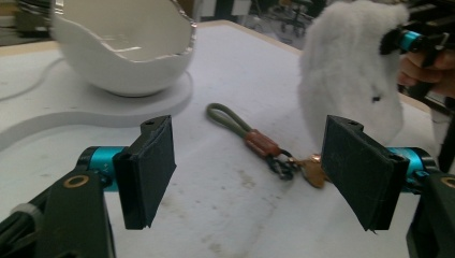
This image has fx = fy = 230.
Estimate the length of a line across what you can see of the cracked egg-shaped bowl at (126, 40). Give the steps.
Actual size ~ 12.2 cm
Edge pixels: (60, 48), (192, 48)
Size in the image = 192 - 60 = 132 px
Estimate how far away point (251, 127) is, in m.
0.287
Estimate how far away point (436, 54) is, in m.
0.230
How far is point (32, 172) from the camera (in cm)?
17.7
